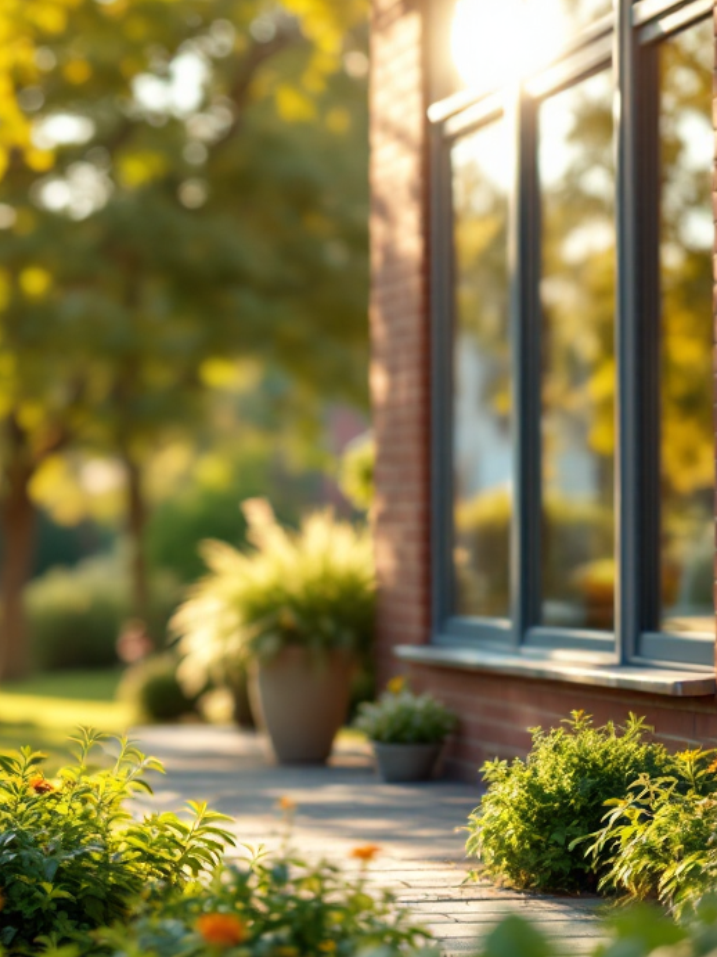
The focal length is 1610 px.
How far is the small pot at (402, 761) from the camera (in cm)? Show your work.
Edge pixels: (370, 743), (443, 743)
Physical size ≈ 33.0 cm
Size in pixels = 443 - 370 = 73 px
Distance = focal length * physical size / size in pixels = 1610 * 33.0 / 73 = 727.8 cm
